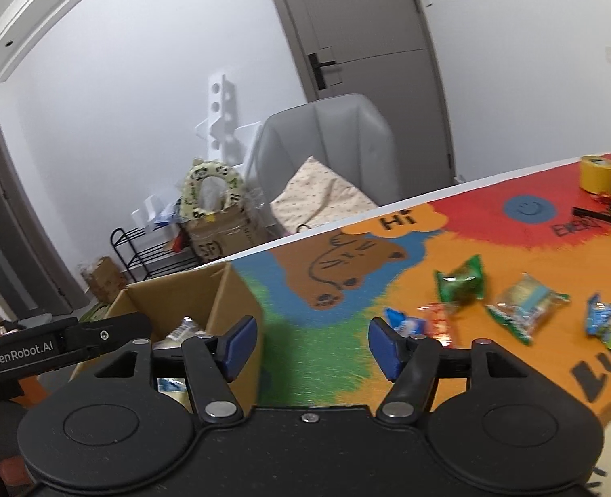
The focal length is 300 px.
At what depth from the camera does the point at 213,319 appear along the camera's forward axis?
0.228 meters

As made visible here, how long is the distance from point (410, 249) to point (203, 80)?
1761mm

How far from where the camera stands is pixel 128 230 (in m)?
2.079

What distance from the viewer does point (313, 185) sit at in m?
0.985

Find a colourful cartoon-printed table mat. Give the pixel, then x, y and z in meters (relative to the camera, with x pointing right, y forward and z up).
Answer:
(483, 242), at (0.236, 0.351, 0.008)

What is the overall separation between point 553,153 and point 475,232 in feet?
2.992

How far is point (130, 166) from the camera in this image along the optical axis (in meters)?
1.830

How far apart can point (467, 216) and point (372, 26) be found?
1656 millimetres

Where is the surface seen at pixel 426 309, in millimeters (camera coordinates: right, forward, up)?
(117, 273, -59)

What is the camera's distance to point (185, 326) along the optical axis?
309mm

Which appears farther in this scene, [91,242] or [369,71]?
[91,242]

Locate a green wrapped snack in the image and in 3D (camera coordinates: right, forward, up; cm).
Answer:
(461,284), at (15.5, 27.2, -3.6)

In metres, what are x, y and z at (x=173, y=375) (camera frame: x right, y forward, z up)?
(-0.043, 0.085, -0.041)

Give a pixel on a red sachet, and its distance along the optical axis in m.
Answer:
(437, 325), 0.248 m

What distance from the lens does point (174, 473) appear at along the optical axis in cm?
3.7

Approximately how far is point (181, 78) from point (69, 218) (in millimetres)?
1538

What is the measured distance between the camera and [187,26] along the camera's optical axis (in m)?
1.391

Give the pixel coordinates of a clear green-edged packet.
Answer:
[523, 306]

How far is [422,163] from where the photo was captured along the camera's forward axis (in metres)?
1.895

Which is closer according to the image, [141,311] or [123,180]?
[141,311]
